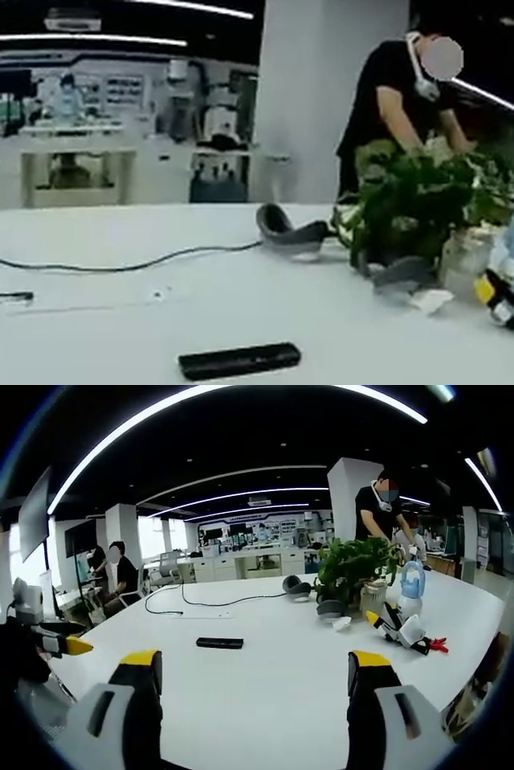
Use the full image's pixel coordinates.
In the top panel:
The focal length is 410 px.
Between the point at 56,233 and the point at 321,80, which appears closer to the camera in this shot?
the point at 56,233

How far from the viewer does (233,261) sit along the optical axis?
77.0cm

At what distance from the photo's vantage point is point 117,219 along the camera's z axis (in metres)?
0.977

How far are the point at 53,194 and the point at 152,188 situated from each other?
0.664 m

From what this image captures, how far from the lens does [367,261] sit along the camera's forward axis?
2.573 feet

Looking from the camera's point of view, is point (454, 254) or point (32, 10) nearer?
point (454, 254)

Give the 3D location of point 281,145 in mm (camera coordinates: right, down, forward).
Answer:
(171, -312, 2738)

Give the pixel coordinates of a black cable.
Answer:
[10,264]

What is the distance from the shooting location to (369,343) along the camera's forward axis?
1.708 ft

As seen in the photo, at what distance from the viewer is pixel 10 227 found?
84.0 centimetres

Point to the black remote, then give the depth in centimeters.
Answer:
[239,362], 43.8 centimeters

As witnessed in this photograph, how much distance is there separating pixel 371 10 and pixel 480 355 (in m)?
2.503

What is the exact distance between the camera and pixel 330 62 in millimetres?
2452

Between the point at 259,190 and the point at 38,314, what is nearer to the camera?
the point at 38,314

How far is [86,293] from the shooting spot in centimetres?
57.6

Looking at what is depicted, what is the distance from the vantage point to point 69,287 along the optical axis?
585mm

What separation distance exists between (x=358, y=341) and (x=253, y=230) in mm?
492

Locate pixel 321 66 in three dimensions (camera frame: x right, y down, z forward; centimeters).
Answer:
(40.2, -78.0, 243.3)

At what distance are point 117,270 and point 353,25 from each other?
2.335 m
